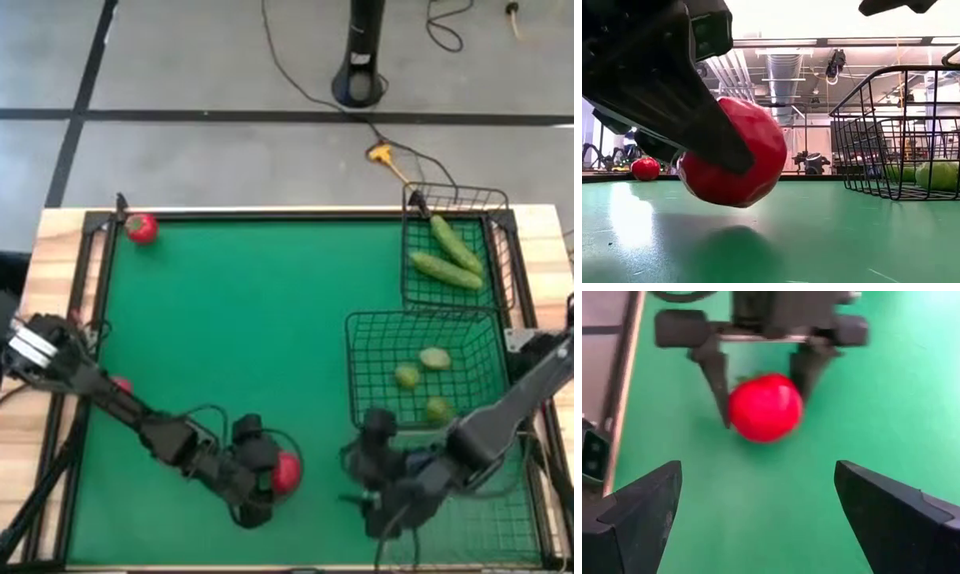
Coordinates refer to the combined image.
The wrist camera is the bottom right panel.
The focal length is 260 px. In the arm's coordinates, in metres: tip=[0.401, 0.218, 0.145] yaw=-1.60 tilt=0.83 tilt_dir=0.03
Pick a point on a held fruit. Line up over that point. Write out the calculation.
Held fruit: pixel (765, 407)
Going straight down, the gripper lands at: (761, 524)
Gap right in the image ≈ 0.005 m
Gap up in the image ≈ 0.085 m
Image right, in the arm's axes = (cos(yaw), sin(yaw)) = (cos(-1.60), sin(-1.60)) = (-0.029, -1.000)
Image up, in the arm's axes = (-sin(yaw), cos(yaw)) = (1.000, -0.029)
Move = gap right × image right + gap up × image up = 0.005 × (-0.029, -1.000) + 0.085 × (1.000, -0.029) = (0.085, -0.007) m
Target = tip + move = (0.401, 0.218) + (0.085, -0.007) = (0.486, 0.211) m
Distance to move = √(0.085² + (-0.007)²) = 0.085 m
Lined up before the move (within 0.02 m)? 0.085 ≥ 0.02, so no
